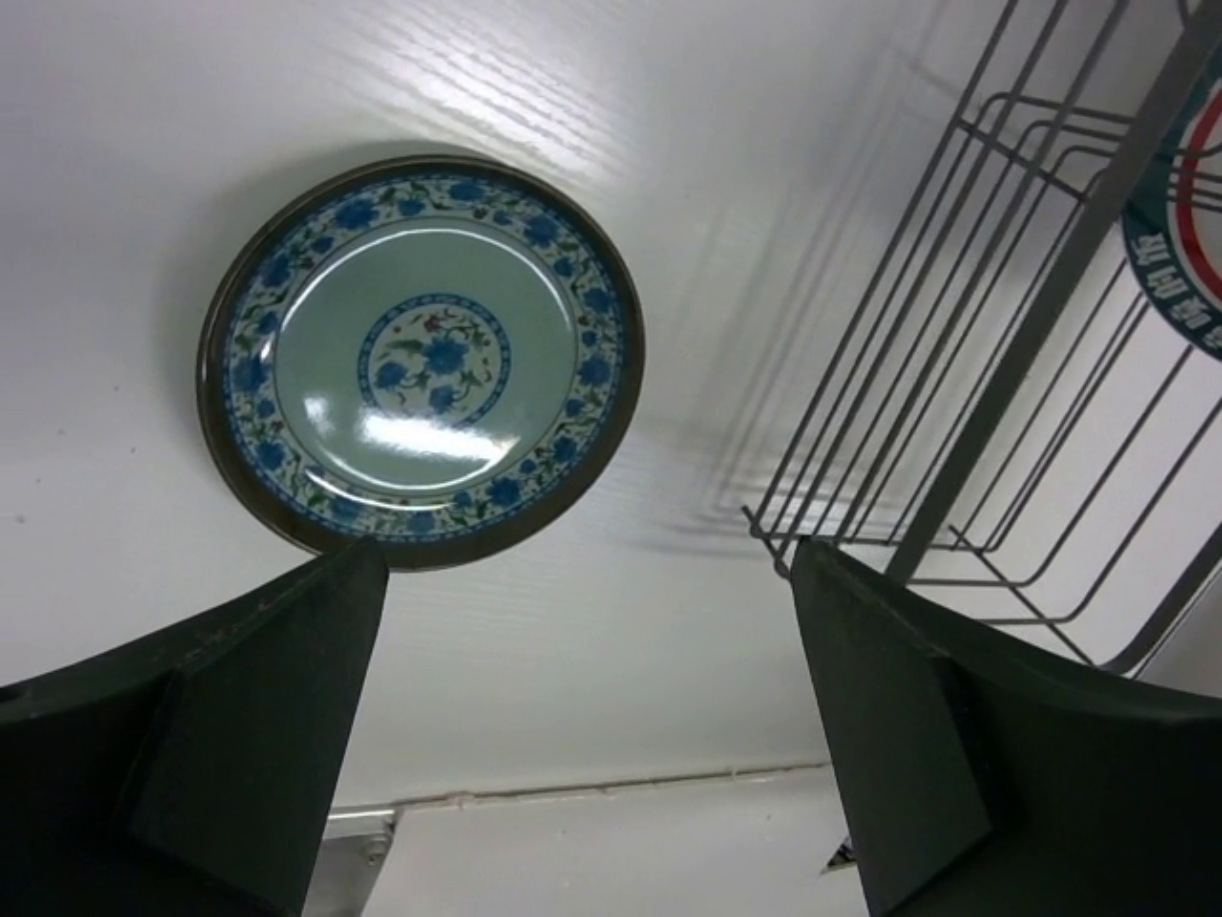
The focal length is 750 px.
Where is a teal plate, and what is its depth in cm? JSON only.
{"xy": [422, 348], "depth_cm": 25.8}
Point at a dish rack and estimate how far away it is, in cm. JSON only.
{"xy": [1083, 533], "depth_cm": 54.8}
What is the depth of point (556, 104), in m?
0.24
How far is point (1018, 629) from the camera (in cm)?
57.9
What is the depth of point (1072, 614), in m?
0.60
